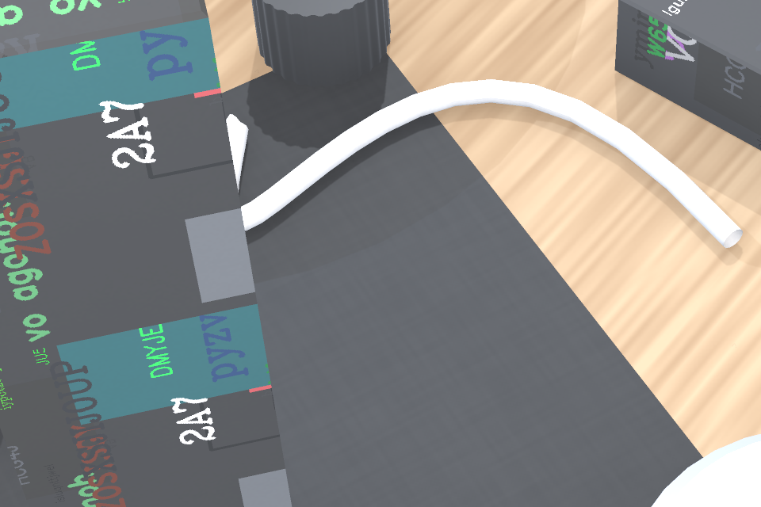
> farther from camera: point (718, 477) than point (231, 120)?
No
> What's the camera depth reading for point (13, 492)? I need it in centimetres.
48.3 cm
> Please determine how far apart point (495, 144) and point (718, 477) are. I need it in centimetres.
13.6 cm
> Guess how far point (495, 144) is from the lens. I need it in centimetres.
54.0 cm
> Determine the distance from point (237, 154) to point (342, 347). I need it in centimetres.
6.5 cm
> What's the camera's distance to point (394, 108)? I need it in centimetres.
54.2 cm
